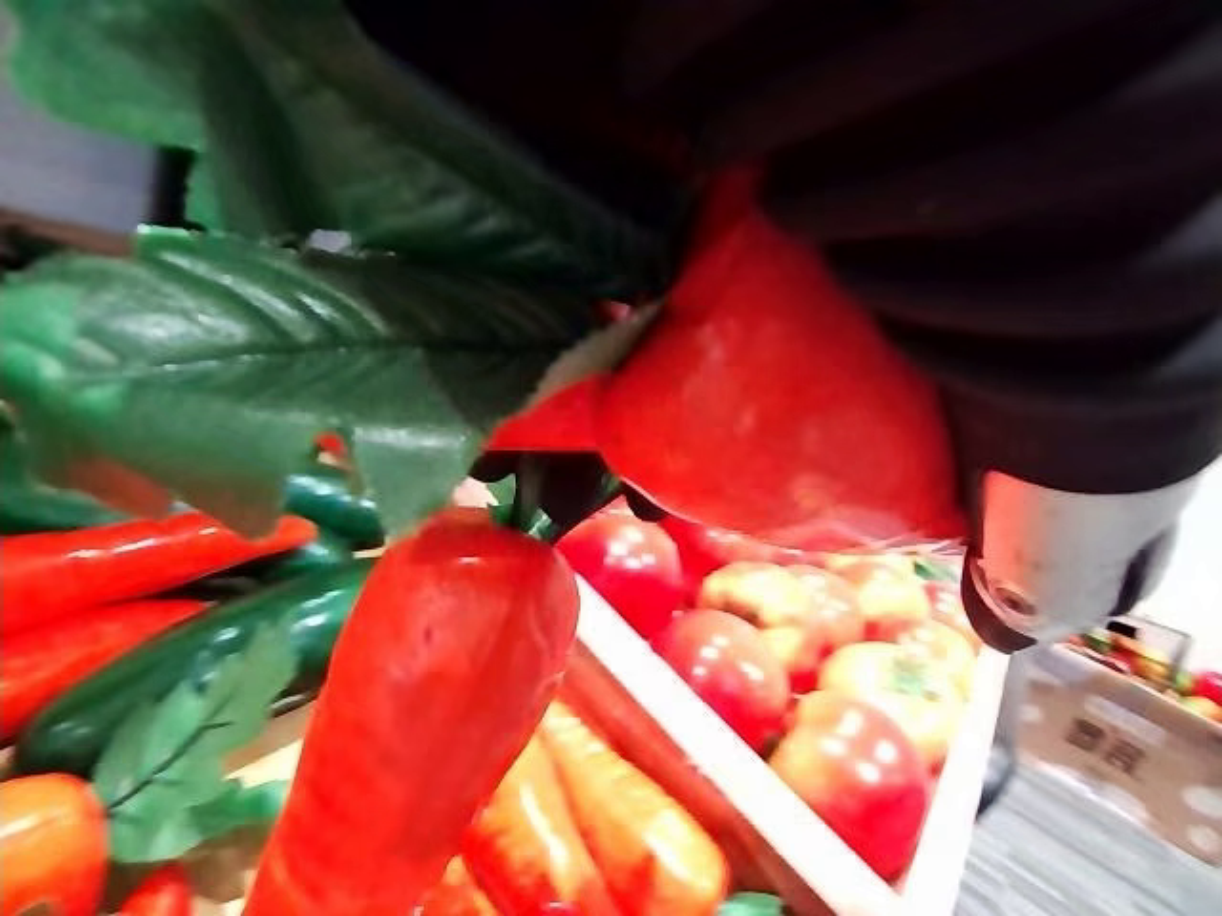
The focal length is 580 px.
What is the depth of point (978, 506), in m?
0.07
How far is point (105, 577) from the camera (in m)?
0.21
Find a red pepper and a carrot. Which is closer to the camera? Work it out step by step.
Red pepper: at (451, 649), depth ≈ 10.2 cm
Carrot: at (663, 867), depth ≈ 20.7 cm
Comparison: 10.2 < 20.7
Answer: red pepper
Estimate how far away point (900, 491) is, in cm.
7.5
